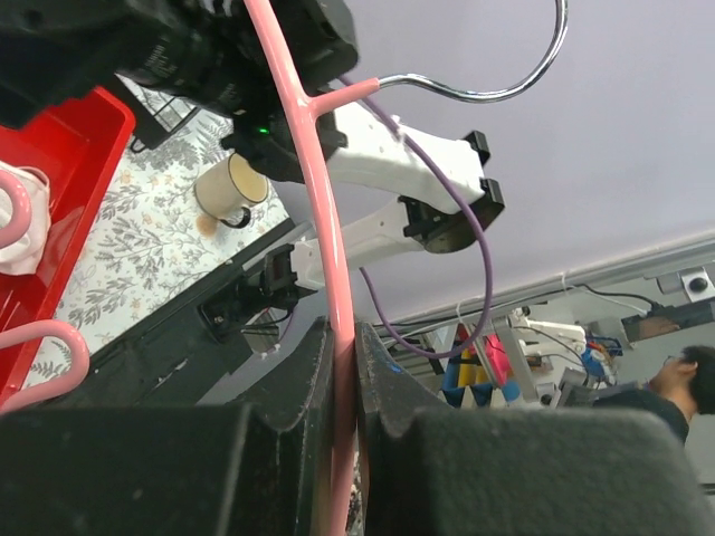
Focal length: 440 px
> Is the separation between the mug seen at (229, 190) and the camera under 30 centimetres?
No
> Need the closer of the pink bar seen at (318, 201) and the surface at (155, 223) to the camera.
The pink bar seen at (318, 201)
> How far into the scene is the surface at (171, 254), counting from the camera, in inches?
25.2 inches
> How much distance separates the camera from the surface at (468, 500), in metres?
0.033 metres
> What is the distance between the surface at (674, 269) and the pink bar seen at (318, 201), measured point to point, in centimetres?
81.8 centimetres
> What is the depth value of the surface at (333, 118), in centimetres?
34.9 centimetres
